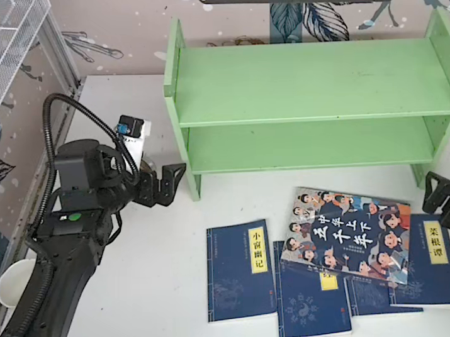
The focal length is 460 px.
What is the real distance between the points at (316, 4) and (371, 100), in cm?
39.7
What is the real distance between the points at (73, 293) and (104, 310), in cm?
36.5
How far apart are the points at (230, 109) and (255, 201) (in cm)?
27.0
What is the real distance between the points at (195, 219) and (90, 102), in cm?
48.2
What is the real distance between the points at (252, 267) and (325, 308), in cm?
15.6
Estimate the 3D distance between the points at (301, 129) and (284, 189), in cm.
13.9
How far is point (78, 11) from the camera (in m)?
1.11
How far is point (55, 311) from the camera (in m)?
0.47
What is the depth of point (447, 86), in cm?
83.6
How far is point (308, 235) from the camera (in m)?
0.90
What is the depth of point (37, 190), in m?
1.07
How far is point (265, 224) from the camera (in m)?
0.94
